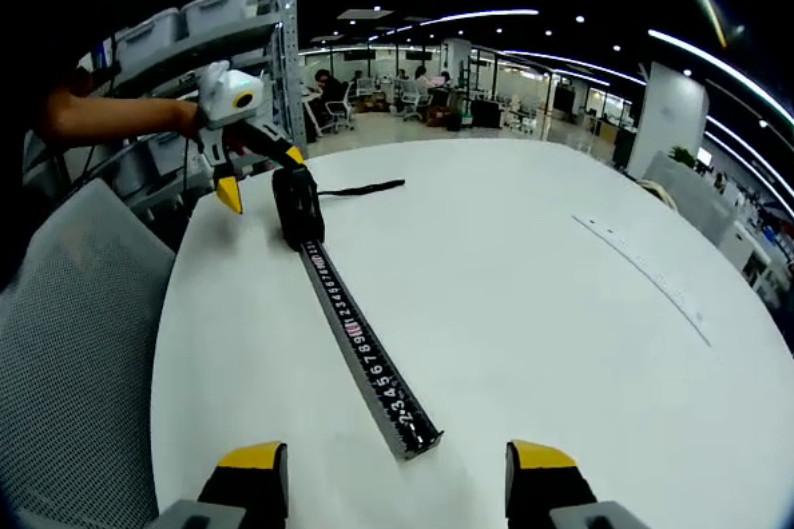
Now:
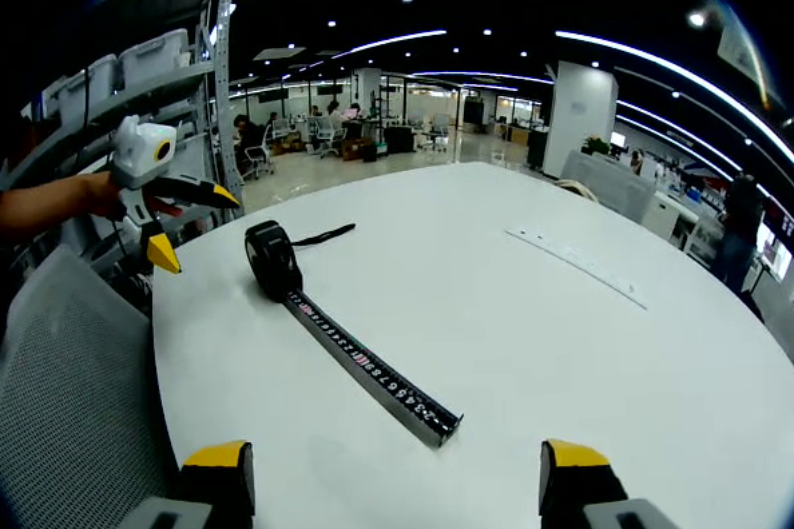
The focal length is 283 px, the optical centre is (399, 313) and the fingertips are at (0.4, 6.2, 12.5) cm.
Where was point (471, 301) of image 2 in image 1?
[511, 286]
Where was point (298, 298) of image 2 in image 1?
[315, 249]
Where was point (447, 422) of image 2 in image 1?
[424, 433]
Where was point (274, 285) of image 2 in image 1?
[293, 231]
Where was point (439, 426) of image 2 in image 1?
[412, 436]
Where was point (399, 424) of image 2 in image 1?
[372, 419]
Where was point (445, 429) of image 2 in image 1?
[420, 441]
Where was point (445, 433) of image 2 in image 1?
[418, 446]
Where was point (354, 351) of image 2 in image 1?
[350, 318]
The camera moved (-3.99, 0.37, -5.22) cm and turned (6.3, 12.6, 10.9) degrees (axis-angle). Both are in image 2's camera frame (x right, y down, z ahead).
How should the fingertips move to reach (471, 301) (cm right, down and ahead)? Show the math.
In image 1: (511, 286)
Lens distortion: too large to triangulate
Depth by eye ≈ 33.1 cm
Right of the camera ≈ 8.6 cm
Down from the camera ≈ -1.4 cm
Offset = (right, down, depth) - fingertips = (8.6, -1.4, 33.1) - (0.4, 6.2, 12.5) = (8.2, -7.6, 20.6) cm
Between the fingers? no
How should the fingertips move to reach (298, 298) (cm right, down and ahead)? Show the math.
In image 1: (315, 249)
Lens distortion: small
With the camera's turn undone = (315, 249) rotated by (-6.3, -12.6, -10.9) degrees = (235, 301)
Shift in x = 235 - 298 = -63 px
Pixels from centre = 235 - 399 = -164 px
Depth = (focal length · move right - pixels from centre · move ahead) / shift = (283 · (-3.99) - (-164) · (-5.22)) / (-63) = (-1129.17 - 856.08) / (-63) = -1985.25 / (-63) = 31.5 cm
Right of the camera ≈ -11.8 cm
Down from the camera ≈ -1.7 cm
Offset = (right, down, depth) - fingertips = (-11.8, -1.7, 31.5) - (0.4, 6.2, 12.5) = (-12.2, -7.9, 19.0) cm
Between the fingers? no
